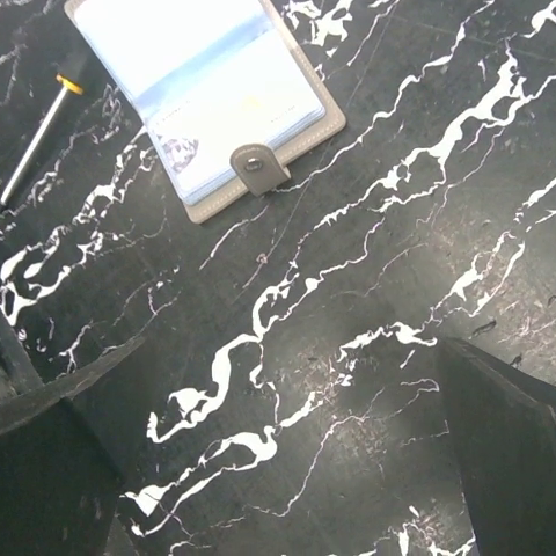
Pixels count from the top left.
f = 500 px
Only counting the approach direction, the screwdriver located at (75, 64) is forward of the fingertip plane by 23 cm.
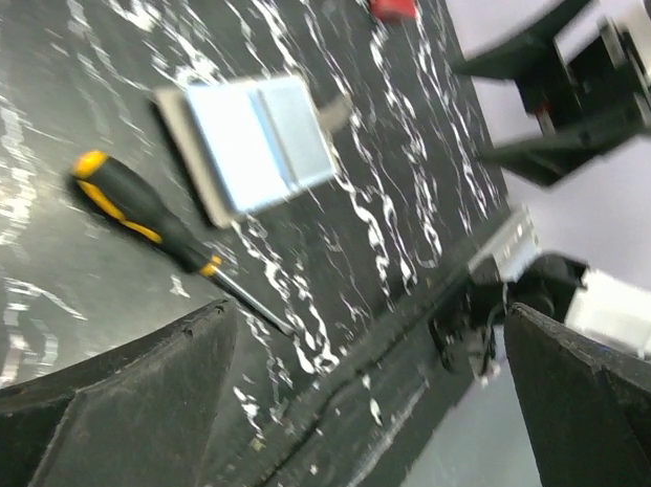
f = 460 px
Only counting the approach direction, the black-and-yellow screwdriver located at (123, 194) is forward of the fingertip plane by 12 cm.
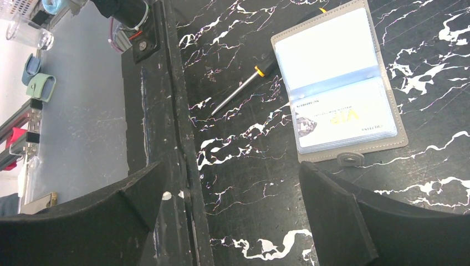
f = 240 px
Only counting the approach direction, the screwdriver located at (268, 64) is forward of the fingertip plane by 18 cm.
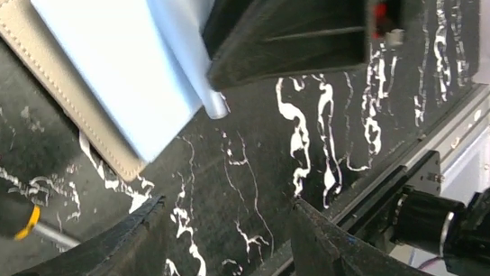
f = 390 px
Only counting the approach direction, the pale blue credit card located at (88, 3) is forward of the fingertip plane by 8 cm.
